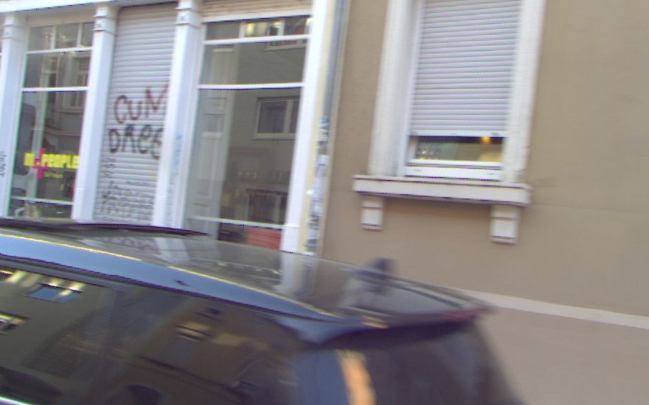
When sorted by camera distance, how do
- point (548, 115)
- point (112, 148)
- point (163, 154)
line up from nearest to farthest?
point (548, 115) → point (163, 154) → point (112, 148)

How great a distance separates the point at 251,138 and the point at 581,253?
881 cm

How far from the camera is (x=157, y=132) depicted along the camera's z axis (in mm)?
7784

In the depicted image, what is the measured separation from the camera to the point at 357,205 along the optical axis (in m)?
6.15

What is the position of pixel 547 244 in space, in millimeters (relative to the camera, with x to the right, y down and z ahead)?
(1585, 290, 5214)

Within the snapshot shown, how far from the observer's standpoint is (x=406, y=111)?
6125 millimetres

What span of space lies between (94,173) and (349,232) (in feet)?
11.3

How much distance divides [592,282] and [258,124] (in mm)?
8873

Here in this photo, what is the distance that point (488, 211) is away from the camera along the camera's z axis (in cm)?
550

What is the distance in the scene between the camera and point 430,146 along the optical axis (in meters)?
6.51

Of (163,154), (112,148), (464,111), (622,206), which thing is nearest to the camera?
(622,206)

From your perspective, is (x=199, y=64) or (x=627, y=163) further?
(x=199, y=64)

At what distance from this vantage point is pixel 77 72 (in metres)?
12.0

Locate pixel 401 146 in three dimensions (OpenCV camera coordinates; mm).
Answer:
(637, -439, 6127)

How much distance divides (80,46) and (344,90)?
12.8ft

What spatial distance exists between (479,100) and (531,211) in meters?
1.01

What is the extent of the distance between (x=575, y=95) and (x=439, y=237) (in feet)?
4.56

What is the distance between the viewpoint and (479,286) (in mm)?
5465

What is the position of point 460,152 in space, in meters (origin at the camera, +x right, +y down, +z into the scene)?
(1.30, -0.45, 7.09)

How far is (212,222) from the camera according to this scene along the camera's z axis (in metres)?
7.47

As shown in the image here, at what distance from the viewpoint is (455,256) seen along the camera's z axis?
18.3 feet

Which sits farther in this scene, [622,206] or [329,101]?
[329,101]

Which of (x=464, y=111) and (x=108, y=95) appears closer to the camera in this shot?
(x=464, y=111)
